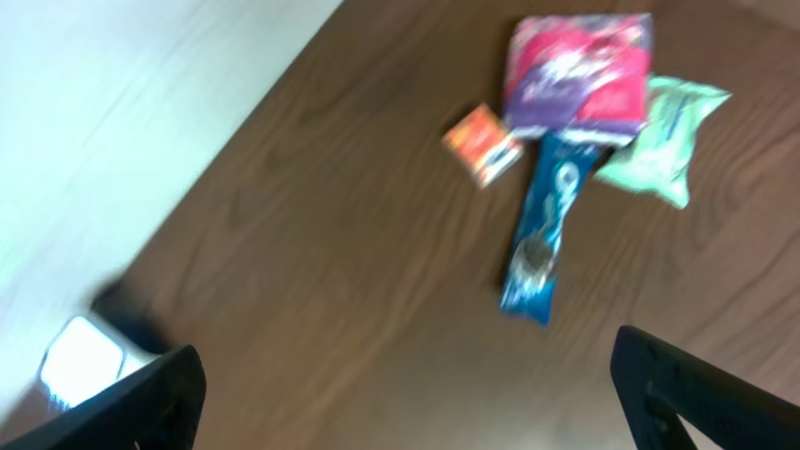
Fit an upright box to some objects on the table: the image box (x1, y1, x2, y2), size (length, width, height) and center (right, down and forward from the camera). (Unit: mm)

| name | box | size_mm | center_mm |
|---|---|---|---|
| green white candy packet | [595, 76, 730, 209] | [123, 81, 37] | [267, -87, 413] |
| blue snack wrapper | [500, 134, 601, 325] | [191, 56, 40] | [153, 2, 424] |

